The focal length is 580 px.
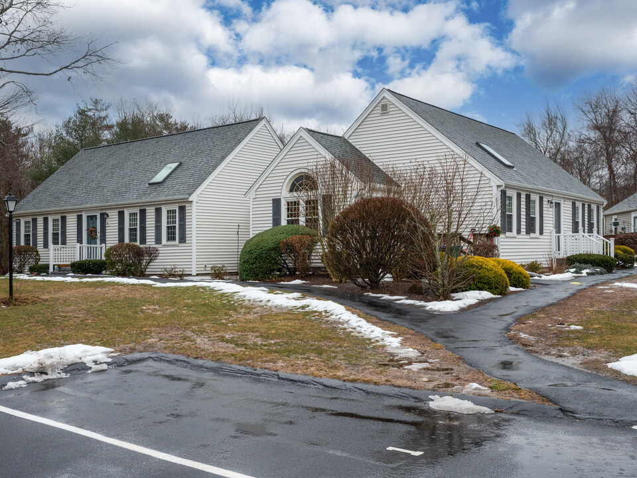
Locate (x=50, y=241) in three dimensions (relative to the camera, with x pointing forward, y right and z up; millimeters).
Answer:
(29523, -13647, -117)

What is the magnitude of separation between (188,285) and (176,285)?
398 mm

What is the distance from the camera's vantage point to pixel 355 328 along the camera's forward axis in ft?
35.2

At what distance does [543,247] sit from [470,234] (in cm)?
731

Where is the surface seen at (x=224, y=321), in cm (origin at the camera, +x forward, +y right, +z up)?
(1183, -191, -168)

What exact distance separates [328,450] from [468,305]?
31.2ft

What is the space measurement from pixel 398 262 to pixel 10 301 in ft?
32.3

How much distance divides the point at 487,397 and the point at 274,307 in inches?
312

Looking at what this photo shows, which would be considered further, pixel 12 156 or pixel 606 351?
pixel 12 156

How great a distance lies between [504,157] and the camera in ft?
83.0

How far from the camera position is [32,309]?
44.0 feet

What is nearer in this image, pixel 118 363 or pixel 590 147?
pixel 118 363

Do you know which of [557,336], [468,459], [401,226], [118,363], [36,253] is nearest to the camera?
[468,459]

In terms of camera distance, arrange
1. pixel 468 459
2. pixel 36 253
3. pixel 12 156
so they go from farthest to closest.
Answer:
pixel 12 156 > pixel 36 253 > pixel 468 459

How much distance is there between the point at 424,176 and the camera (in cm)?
2066

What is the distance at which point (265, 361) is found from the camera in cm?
822

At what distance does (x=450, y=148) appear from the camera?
73.4 ft

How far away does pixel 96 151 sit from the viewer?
33604 mm

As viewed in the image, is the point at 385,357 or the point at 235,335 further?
the point at 235,335

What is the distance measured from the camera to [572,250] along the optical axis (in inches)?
1017

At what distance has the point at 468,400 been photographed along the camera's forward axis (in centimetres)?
605

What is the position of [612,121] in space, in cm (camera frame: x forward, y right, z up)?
(2773, 1379, 549)

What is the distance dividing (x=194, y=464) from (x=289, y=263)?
54.5ft
